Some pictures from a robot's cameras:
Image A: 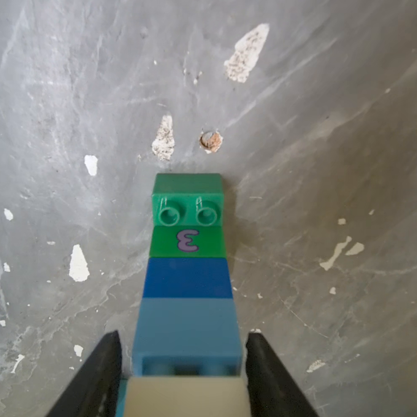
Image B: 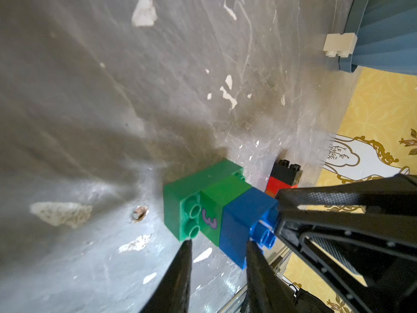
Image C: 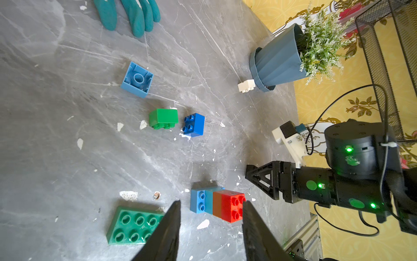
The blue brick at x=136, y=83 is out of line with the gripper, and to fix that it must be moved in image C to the right.
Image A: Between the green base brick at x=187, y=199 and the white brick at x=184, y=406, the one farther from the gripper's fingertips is the green base brick.
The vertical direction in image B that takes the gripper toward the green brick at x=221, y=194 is up.
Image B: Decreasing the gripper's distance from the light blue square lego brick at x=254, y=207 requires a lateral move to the right.
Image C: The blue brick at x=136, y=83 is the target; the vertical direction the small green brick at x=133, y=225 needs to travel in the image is up.
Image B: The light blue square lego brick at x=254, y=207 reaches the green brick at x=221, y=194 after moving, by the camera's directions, 0.021 m left, 0.007 m up and 0.007 m forward.
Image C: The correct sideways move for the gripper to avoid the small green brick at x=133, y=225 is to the right.
